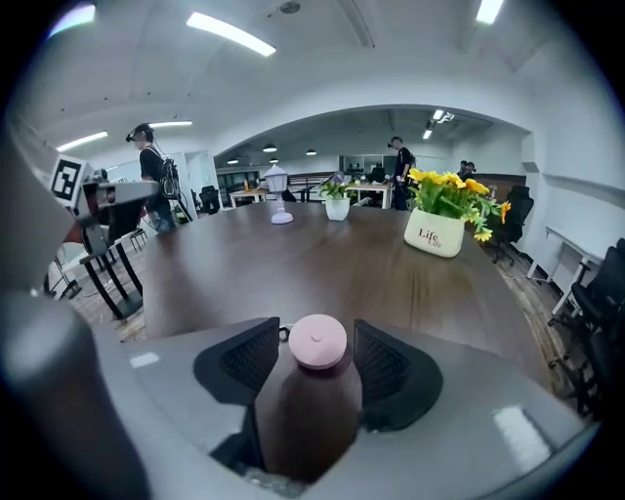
**Quick sanity check: point 436,253 more than 0.5 metres out from the camera?**
no

**Quick sanity check: point 445,216 more than 0.1 metres out from the camera?**
yes

**Quick sanity check: point 294,299 more than 0.4 metres out from the camera?**
no

**Quick sanity check: point 230,283 more than 0.1 metres out from the camera?**
yes

**Quick sanity check: point 320,113 more than 4 metres out from the camera?**
no

**Quick sanity check: point 355,264 more than 0.5 metres out from the camera?**
no

**How far does point 294,299 sit from point 436,253?**
0.281 metres

